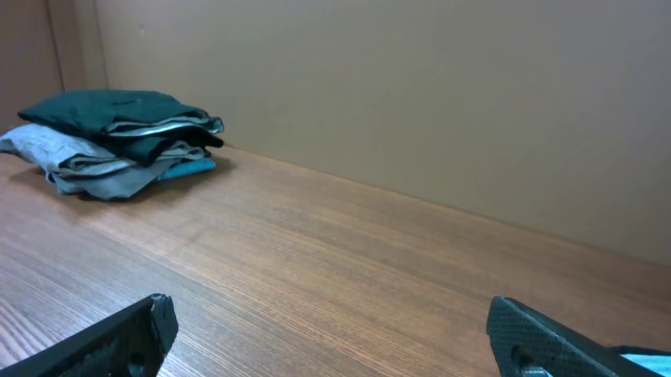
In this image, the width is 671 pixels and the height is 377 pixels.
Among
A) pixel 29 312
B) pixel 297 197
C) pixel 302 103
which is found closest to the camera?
pixel 29 312

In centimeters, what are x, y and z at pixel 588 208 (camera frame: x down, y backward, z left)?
(3.3, -51.4, -39.1)

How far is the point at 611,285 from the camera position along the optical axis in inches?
17.31

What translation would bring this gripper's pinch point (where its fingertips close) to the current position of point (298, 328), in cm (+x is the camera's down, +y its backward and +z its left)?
(10.2, -23.5, 3.3)

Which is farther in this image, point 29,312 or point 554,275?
point 554,275

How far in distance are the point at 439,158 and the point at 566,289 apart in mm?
267

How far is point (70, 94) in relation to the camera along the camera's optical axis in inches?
22.73

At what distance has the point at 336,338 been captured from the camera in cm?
32.4

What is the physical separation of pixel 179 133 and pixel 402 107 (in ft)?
1.27

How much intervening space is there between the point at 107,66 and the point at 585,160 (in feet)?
3.59

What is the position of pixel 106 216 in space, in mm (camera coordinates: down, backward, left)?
(41, -479, 321)

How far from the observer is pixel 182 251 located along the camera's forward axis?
42.1 cm

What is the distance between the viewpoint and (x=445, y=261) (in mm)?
457

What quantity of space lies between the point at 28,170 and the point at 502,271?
30.79 inches

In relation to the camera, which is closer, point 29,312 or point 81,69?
point 29,312

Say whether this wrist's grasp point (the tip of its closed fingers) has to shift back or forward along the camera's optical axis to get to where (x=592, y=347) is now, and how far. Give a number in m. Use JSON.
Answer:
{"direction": "back", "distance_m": 0.031}

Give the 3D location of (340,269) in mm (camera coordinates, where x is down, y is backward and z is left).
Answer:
(102, -420, -10)

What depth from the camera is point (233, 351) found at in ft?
0.98

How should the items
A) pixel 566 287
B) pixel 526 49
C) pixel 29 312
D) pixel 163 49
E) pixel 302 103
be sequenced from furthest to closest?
pixel 163 49 > pixel 302 103 > pixel 526 49 > pixel 566 287 > pixel 29 312

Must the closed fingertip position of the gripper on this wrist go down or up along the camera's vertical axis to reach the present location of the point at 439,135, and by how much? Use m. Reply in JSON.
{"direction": "up", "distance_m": 0.123}

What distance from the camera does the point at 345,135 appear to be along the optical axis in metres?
0.66

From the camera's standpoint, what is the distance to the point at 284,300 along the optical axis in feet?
1.19

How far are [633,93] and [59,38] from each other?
1.16 meters

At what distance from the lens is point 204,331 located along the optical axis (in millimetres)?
316

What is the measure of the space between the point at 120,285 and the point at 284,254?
0.18 m

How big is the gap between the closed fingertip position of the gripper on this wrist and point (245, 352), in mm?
246

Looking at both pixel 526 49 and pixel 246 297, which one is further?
pixel 526 49
